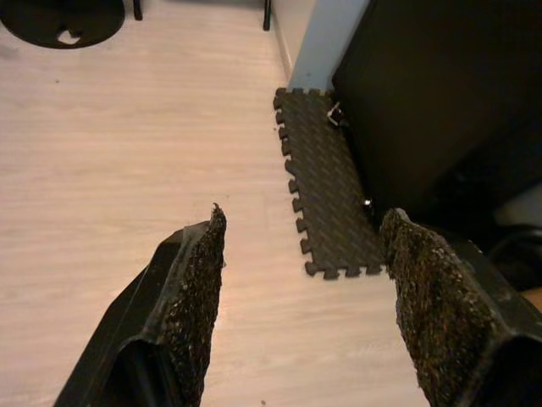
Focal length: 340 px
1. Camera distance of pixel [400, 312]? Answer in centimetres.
roughly 9.2 cm
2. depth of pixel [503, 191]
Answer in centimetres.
roughly 75.7 cm
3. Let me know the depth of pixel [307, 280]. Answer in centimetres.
roughly 76.7 cm
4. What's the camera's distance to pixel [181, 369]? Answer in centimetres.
roughly 6.8 cm
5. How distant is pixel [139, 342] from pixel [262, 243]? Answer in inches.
roughly 28.9 in
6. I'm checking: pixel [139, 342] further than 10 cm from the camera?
no
